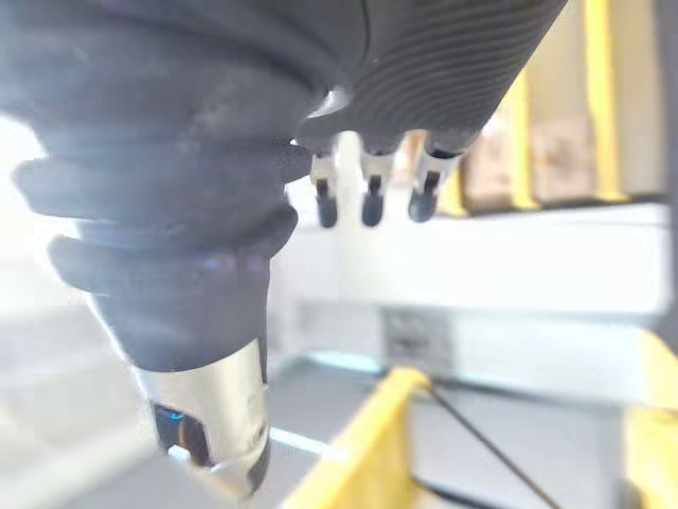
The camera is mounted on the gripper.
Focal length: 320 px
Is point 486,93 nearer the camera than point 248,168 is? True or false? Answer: False.
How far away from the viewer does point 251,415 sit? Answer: 0.091 m.
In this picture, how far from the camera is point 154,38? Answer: 0.042 m.
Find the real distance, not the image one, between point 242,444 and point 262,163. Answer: 0.078 m.
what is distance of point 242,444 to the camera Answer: 0.093 m.
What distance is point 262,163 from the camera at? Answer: 0.069 m.
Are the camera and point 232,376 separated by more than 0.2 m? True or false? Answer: False.
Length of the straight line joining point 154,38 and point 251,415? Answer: 0.088 m.
